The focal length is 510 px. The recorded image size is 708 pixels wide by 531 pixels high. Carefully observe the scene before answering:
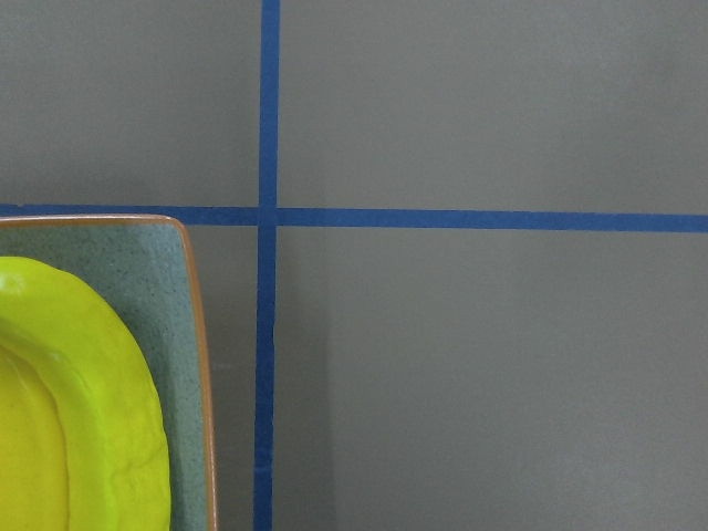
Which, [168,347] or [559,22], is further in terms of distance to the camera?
[559,22]

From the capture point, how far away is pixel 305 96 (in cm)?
28.6

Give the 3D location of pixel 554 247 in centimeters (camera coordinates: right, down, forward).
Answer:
(11.3, -1.2, 29.0)

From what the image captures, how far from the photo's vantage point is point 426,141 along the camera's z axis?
0.288m

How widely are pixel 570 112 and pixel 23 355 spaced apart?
0.295m

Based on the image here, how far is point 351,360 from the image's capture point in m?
0.285

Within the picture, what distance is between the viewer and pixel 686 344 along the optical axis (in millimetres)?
292

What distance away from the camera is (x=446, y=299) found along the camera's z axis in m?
0.287

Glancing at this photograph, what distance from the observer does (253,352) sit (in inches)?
11.14

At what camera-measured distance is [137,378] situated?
0.221 metres

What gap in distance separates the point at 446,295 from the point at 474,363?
4.1 cm

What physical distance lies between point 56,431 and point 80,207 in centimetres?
12.2

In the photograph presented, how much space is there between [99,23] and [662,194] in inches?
12.98

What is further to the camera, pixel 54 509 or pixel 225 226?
pixel 225 226

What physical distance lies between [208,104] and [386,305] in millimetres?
149

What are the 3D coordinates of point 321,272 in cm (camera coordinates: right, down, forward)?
(-1.8, 0.3, 28.5)

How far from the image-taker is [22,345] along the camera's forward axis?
0.197m

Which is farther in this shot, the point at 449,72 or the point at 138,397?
the point at 449,72

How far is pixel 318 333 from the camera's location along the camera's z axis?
11.20 inches

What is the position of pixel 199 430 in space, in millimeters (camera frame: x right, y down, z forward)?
(-68, 72, 225)

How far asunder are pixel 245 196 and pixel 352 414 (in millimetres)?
135
